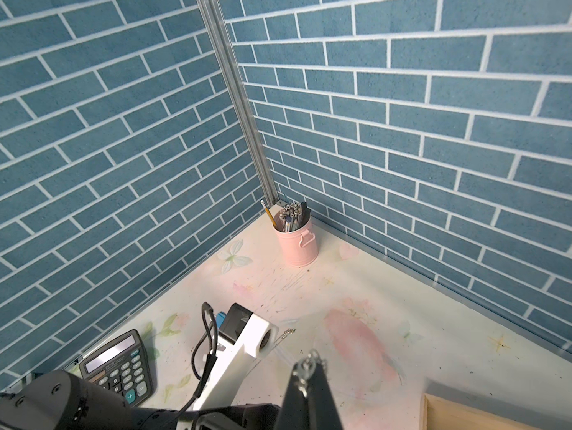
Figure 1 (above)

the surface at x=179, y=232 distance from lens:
74.8 centimeters
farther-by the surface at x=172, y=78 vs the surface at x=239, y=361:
38.2 centimeters
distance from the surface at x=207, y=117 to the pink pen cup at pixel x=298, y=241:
38.7 centimeters
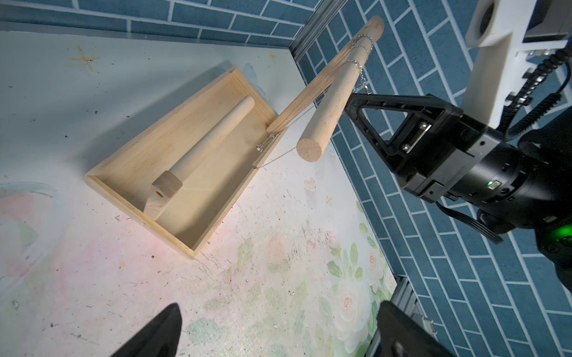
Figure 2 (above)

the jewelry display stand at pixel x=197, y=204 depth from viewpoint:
31.4 centimeters
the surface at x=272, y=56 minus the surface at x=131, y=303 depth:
25.9 centimeters
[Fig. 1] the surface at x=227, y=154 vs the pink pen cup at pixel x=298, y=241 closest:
the pink pen cup at pixel x=298, y=241
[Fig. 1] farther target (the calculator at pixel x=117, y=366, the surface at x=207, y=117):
the surface at x=207, y=117
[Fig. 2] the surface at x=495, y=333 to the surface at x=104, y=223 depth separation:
26.3 centimeters
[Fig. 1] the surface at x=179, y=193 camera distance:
70.9 centimeters
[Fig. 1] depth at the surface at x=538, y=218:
33.4 centimeters
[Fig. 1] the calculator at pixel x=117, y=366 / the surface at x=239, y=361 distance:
47.8 centimeters
